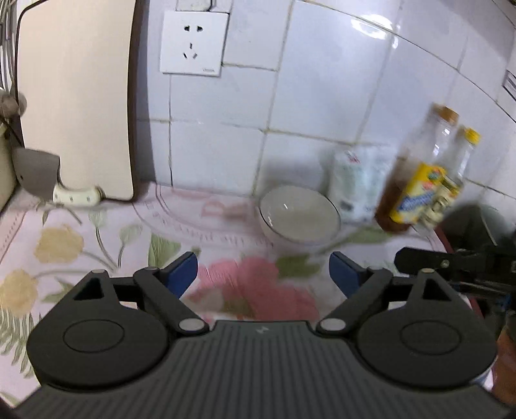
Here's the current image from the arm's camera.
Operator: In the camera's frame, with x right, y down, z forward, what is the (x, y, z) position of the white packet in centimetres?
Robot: [16.4, -4.6, 36.7]
